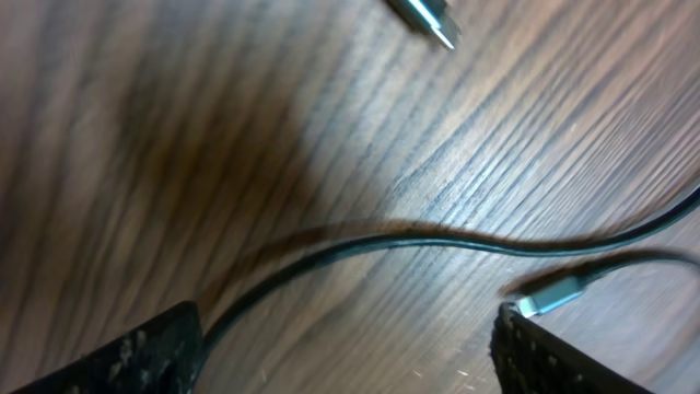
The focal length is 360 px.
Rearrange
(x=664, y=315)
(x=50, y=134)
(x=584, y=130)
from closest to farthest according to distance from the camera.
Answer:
(x=50, y=134)
(x=584, y=130)
(x=664, y=315)

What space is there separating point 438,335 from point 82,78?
149mm

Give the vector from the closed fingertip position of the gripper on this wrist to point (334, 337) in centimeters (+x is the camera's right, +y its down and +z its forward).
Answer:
(-0.6, 2.0, 4.1)

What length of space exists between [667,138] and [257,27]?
0.514ft

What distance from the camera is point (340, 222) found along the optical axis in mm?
119

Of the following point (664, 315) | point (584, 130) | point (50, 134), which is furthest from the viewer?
point (664, 315)

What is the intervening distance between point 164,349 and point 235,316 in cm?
4.7

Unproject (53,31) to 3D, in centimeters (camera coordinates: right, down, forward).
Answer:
(-7.1, -4.0, 8.4)

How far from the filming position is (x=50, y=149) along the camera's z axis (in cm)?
9.3

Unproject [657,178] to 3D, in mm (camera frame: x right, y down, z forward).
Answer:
(126, -8, 144)

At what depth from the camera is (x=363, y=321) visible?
0.137m

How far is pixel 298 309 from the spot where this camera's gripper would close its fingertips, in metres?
0.038

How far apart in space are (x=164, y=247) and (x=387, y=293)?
0.079 m

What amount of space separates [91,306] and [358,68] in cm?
11.1

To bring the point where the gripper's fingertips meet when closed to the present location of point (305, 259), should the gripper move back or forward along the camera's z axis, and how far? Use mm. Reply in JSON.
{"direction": "forward", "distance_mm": 26}

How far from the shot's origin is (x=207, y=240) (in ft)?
0.365

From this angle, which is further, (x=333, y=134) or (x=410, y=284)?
(x=410, y=284)

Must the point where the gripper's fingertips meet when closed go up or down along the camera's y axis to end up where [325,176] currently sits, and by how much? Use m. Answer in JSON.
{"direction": "up", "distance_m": 0.040}

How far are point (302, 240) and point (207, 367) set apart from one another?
0.061m

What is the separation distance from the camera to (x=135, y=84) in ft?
0.302

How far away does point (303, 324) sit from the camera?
0.131 meters

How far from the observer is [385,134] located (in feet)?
0.366

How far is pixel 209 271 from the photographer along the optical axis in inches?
4.54

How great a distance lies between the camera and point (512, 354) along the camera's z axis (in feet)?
0.277

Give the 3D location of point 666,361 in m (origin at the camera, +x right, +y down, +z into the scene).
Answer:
(0.174, 0.091, 0.195)

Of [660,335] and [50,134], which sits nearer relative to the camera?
[50,134]

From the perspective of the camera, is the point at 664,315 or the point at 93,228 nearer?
the point at 93,228
